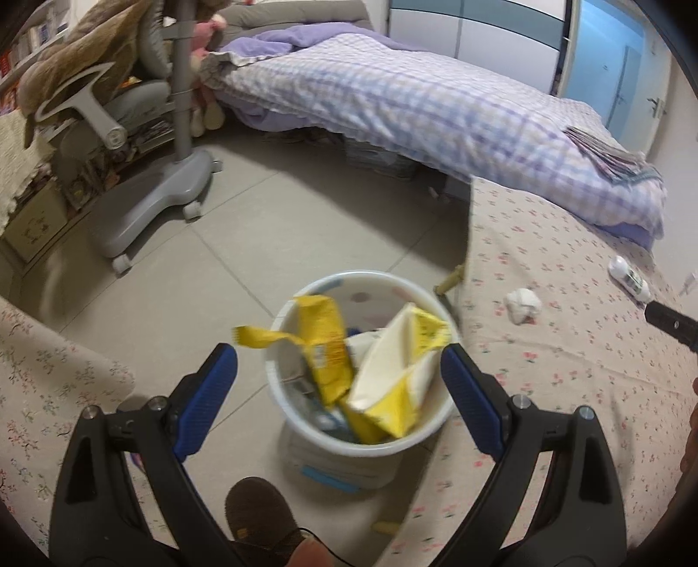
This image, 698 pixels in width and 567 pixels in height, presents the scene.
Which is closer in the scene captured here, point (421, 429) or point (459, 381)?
point (459, 381)

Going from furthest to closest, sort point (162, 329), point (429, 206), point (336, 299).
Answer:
1. point (429, 206)
2. point (162, 329)
3. point (336, 299)

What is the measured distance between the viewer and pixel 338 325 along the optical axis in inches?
10.66

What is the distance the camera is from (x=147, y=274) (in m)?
0.663

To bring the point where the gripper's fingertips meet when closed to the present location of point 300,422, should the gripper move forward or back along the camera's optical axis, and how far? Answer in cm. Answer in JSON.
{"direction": "forward", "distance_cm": 6.0}

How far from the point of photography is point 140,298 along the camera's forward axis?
613mm

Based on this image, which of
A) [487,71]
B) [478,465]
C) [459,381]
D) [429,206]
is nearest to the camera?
[459,381]

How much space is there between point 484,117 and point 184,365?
855 millimetres

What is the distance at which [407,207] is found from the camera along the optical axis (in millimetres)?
844

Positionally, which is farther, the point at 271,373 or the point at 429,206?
the point at 429,206

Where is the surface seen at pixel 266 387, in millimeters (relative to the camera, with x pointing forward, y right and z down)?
(498, -146, 229)

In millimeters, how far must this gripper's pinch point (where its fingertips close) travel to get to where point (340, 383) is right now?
153

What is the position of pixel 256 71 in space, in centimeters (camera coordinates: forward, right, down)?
(78.2, -31.7, -78.2)

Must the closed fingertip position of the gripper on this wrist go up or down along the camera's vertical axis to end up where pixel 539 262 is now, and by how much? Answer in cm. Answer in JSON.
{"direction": "up", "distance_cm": 5.0}

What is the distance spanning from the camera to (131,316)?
57.6 cm

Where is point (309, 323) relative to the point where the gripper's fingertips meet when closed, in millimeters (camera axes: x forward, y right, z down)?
(118, -27, 11)

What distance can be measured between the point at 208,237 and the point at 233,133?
2.738 feet

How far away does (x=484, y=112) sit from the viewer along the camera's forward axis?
1.433 ft

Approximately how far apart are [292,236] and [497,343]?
62.8cm

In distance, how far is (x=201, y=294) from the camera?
631mm

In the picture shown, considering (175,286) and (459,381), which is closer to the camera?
(459,381)

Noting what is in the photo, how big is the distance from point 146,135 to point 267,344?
4.793 feet

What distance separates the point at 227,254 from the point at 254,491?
1.958ft

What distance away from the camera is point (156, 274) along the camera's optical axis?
0.666 metres

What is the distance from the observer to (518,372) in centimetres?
20.5

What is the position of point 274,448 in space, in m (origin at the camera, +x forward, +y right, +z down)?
(0.422, -0.121, 0.329)

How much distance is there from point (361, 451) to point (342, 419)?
8.0cm
